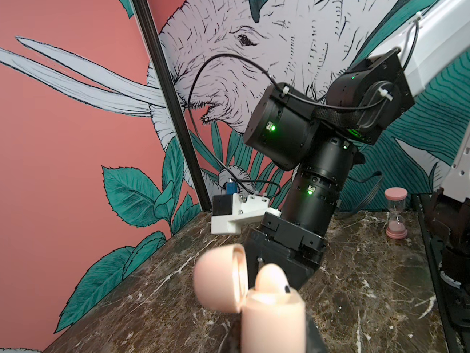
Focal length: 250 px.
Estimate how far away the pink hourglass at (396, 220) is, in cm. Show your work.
True size ~ 11.1 cm
Edge pixels: (396, 187), (396, 239)
Size in pixels = 239 - 187 = 52 px
Distance from the camera = focal length * true size / size in pixels = 250 * 11.1 / 52 = 53.4 cm
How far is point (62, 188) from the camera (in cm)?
57.5
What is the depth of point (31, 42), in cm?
53.5
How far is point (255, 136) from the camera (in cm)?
24.0
